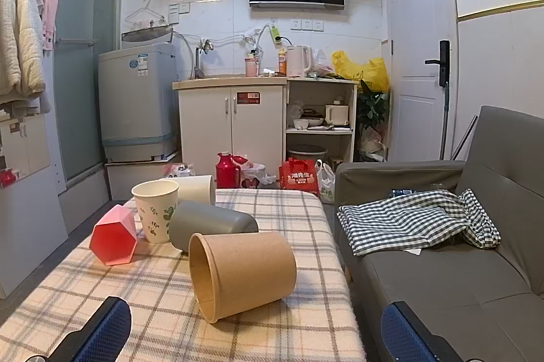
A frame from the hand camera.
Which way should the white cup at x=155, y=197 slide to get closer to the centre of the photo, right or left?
right

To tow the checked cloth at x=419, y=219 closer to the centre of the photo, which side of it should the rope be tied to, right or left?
left

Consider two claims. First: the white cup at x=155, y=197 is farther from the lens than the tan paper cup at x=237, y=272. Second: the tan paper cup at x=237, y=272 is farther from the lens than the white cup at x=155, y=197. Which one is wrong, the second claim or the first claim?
the second claim

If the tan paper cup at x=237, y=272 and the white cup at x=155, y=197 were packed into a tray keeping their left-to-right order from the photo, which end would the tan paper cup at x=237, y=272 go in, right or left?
right

